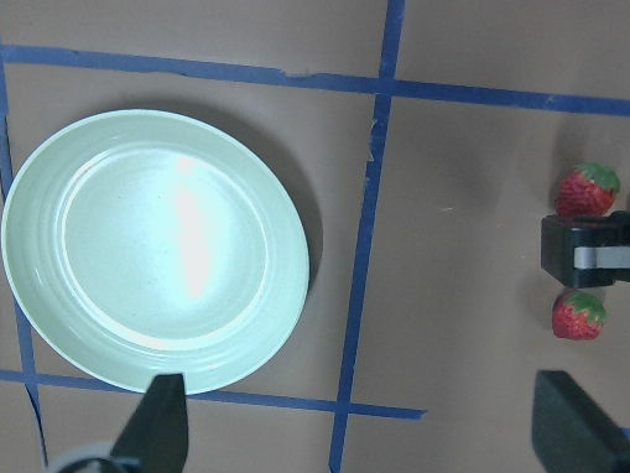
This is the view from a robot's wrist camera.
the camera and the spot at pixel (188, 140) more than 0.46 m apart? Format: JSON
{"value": false}
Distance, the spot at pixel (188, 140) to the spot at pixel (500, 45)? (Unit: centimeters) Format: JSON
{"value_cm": 19.3}
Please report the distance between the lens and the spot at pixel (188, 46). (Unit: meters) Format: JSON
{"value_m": 0.345}
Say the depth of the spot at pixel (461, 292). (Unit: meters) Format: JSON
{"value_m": 0.396}
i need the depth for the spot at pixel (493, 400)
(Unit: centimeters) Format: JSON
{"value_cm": 42.6}
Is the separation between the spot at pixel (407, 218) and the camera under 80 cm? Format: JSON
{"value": true}
